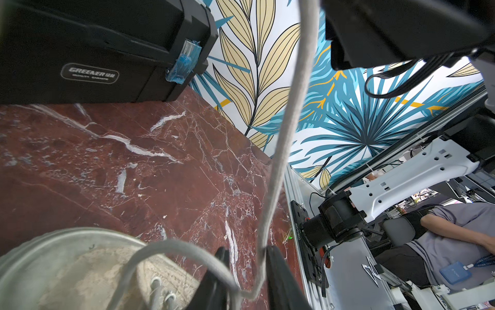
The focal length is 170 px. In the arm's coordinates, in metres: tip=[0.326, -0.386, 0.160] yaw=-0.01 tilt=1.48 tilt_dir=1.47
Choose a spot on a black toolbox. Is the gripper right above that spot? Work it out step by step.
Black toolbox: at (91, 51)
Spot straight below the gripper: (247, 252)
Error right in the picture ~ -0.176 m
Error up in the picture ~ 0.163 m
Picture right, in the arm's axes = (cos(yaw), sin(yaw)) = (cos(-0.01), sin(-0.01)) = (1.000, -0.010)
Picture up, in the arm's axes = (-sin(yaw), cos(yaw)) = (0.010, 1.000)
Move = error right * picture right + error up * picture up = -0.176 * (1.000, -0.010) + 0.163 * (0.010, 1.000) = (-0.174, 0.165) m
New position = tip + move = (0.326, -0.386) + (-0.174, 0.165) = (0.152, -0.221) m
Length of the move = sqrt((-0.174)**2 + 0.165**2) = 0.240 m
Lined up (within 0.02 m)? 0.240 >= 0.02, so no
